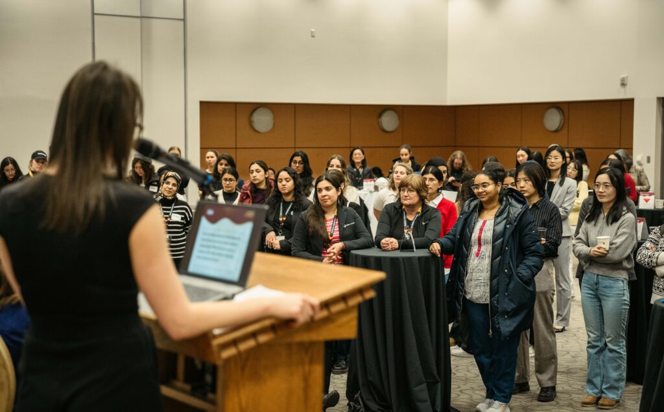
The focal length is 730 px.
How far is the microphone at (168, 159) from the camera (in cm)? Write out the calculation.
Opposite edges: (135, 142), (211, 183)
Actual span across the line of sight: about 24.8 cm
Span in pixels = sqrt((211 - 135)^2 + (183 - 142)^2) = 86 px
Depth = focal length * actual span / span in pixels = 730 * 24.8 / 86 = 210.5 cm
